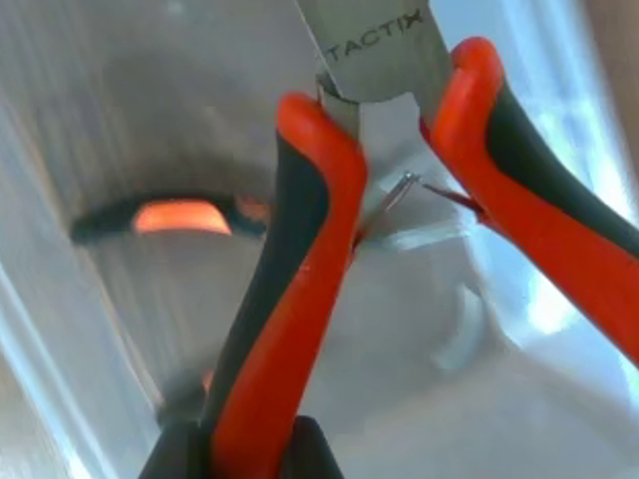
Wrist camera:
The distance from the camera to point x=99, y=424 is 0.286 m.
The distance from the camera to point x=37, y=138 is 0.257 m.
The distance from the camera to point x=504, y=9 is 0.297 m.
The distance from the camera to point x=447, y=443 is 0.332 m.
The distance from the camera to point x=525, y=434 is 0.341 m.
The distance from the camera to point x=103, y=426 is 0.287 m.
